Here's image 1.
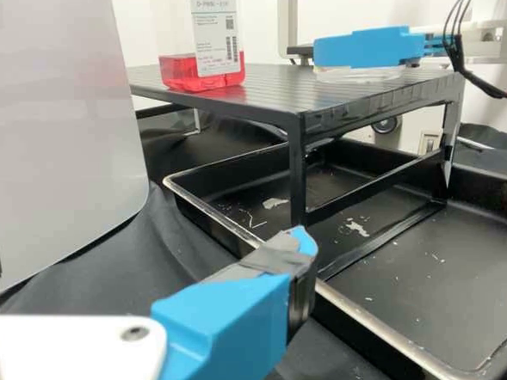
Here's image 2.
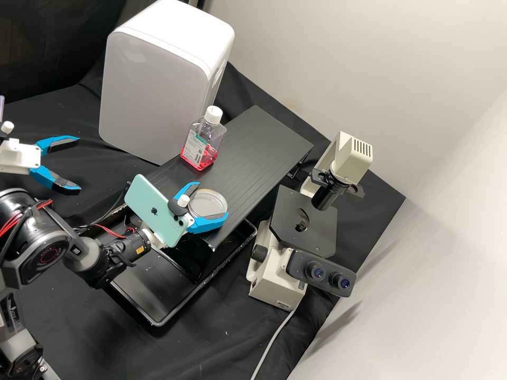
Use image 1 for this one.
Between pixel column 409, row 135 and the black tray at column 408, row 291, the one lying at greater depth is pixel column 409, row 135.
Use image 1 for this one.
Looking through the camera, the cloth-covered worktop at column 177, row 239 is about 386mm away.
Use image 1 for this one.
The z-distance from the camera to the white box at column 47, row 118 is 353mm.
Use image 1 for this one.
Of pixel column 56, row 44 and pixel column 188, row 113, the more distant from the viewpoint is pixel column 188, row 113.
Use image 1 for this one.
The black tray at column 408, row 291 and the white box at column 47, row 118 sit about 349mm from each other.
